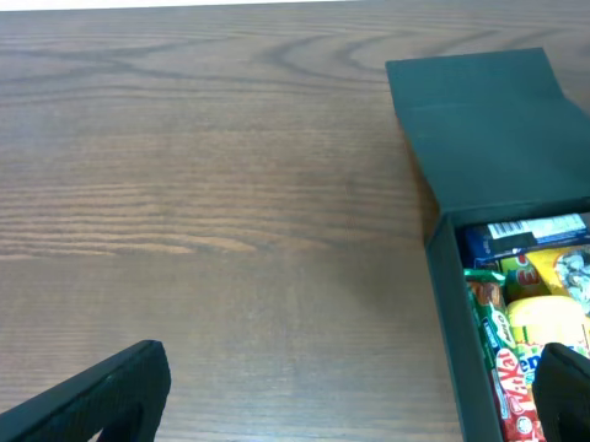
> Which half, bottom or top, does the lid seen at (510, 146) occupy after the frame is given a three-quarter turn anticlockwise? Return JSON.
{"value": "bottom"}
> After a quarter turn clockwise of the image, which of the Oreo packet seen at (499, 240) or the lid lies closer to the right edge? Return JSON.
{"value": "the lid"}
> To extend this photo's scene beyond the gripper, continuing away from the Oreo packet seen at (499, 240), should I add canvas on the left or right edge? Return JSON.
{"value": "left"}
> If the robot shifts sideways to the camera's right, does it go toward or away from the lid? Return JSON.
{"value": "toward"}
